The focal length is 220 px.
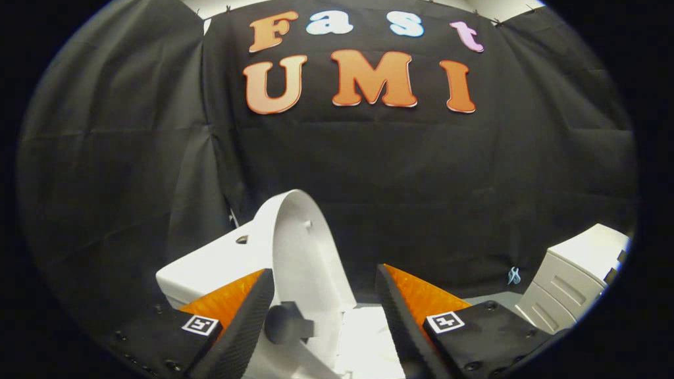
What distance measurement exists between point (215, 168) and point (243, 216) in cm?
32.8

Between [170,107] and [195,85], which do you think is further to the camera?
[195,85]

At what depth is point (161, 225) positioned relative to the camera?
63.9 centimetres

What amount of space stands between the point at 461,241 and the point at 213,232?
4.057ft

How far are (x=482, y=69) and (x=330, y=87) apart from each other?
895 mm

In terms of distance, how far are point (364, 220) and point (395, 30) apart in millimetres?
1171

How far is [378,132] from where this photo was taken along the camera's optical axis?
0.917m

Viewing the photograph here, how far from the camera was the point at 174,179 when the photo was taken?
0.726 meters

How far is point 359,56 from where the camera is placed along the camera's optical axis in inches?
33.68

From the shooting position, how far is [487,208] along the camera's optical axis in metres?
0.931

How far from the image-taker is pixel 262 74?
0.912 metres

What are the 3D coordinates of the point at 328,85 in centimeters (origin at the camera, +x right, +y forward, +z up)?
(-3.3, 89.6, 55.3)

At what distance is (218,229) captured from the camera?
0.900m

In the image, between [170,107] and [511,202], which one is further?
[511,202]

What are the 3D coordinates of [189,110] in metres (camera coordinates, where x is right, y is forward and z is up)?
(-0.724, 0.810, 0.450)

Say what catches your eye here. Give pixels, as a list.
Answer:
- toilet lid [301,250]
- tank [208,263]
- white cabinet [570,276]
- toilet seat [361,348]

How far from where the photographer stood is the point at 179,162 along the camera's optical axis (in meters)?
0.755
